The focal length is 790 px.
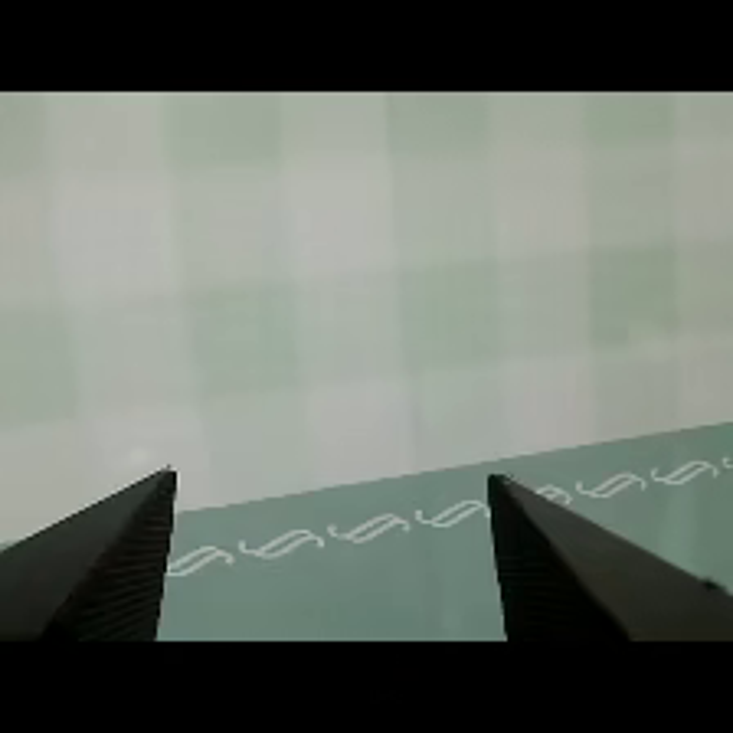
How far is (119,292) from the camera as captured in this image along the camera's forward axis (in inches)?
10.59

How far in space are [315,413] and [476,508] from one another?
0.252 ft

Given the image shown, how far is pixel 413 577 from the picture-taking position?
31.0cm

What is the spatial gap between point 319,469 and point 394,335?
58 millimetres

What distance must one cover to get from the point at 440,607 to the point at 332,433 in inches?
3.37

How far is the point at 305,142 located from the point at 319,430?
0.341 ft

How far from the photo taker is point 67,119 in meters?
0.256

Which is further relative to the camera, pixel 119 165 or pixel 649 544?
pixel 649 544

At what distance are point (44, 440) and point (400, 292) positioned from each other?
0.137 m

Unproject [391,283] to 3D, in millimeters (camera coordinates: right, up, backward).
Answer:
(18, 36, -291)

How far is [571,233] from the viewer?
30.6cm

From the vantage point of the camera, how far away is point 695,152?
31.3cm

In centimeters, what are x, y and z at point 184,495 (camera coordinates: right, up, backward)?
(-5.6, -4.2, -28.4)

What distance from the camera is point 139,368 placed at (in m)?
0.274

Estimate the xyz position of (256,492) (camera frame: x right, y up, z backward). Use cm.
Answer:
(-3.1, -4.2, -29.1)

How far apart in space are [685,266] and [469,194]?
3.87 inches

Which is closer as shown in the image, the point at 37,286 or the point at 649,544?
the point at 37,286

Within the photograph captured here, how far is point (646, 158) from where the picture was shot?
1.012 ft

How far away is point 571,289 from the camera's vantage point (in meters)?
0.309

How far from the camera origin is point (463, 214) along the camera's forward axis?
0.294m
